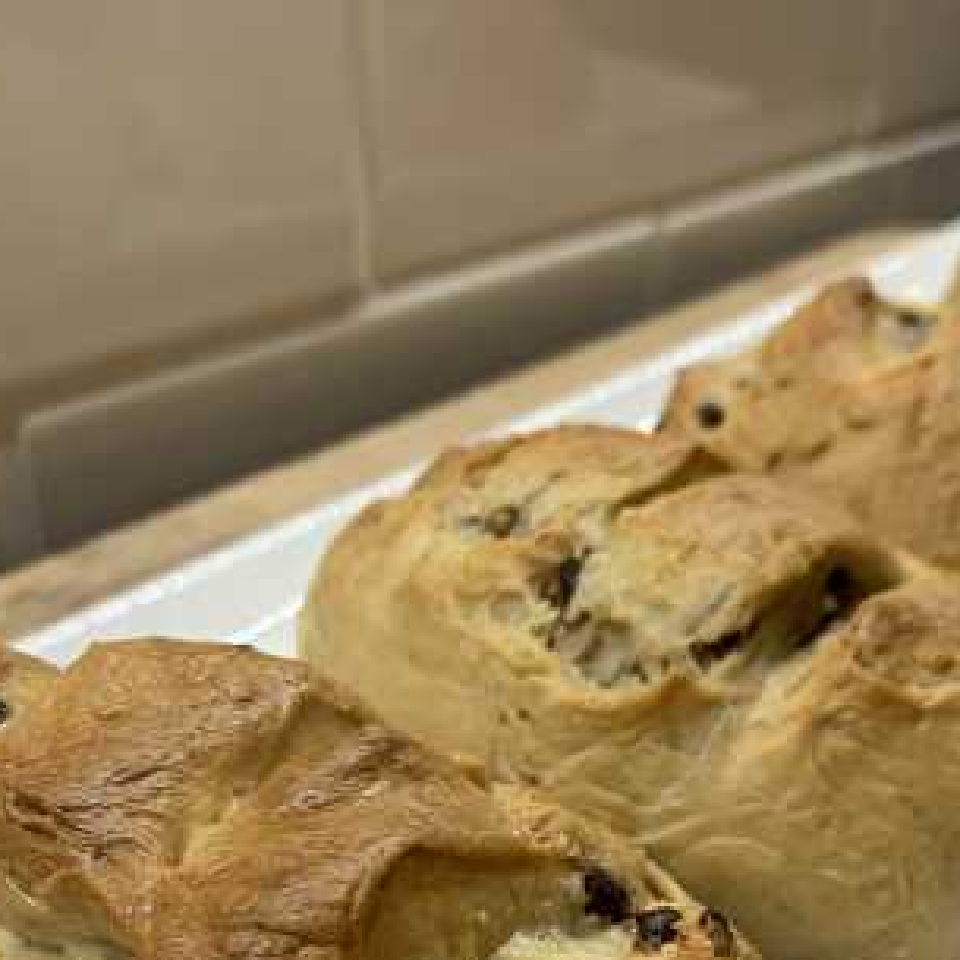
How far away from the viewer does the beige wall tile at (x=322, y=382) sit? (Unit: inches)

20.0 in

